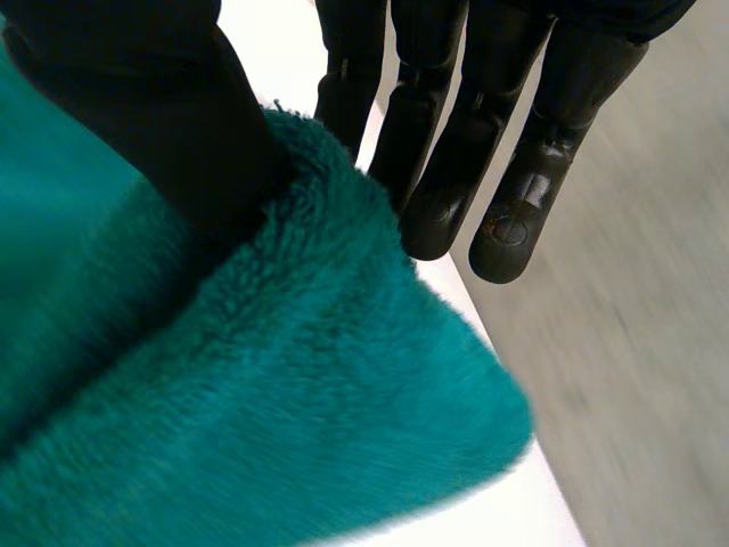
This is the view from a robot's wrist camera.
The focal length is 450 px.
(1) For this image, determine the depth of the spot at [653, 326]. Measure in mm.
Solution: 556 mm
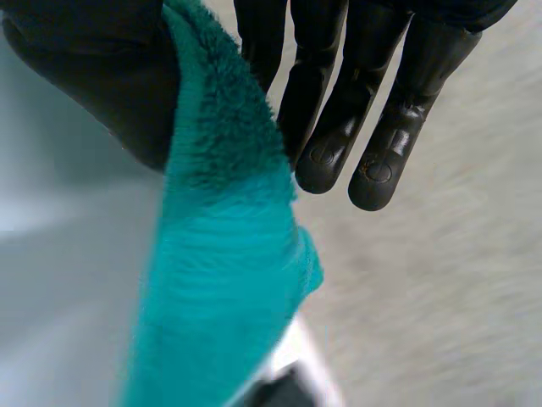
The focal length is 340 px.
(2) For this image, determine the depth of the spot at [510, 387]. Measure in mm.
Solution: 550 mm
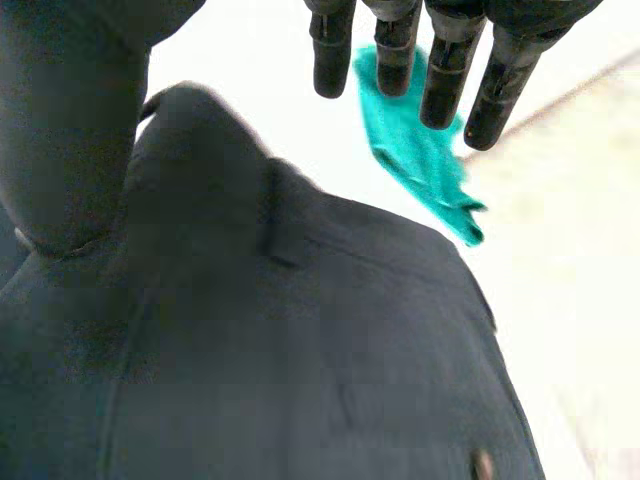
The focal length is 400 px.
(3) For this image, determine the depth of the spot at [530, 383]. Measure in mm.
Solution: 520 mm
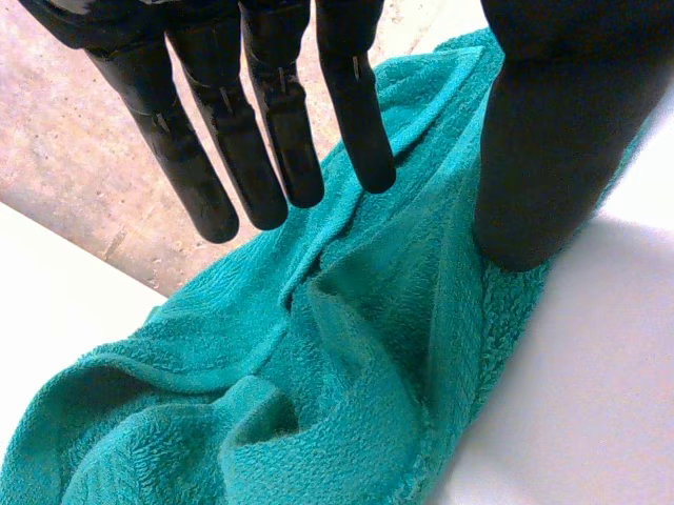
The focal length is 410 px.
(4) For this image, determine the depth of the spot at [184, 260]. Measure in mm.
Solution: 455 mm
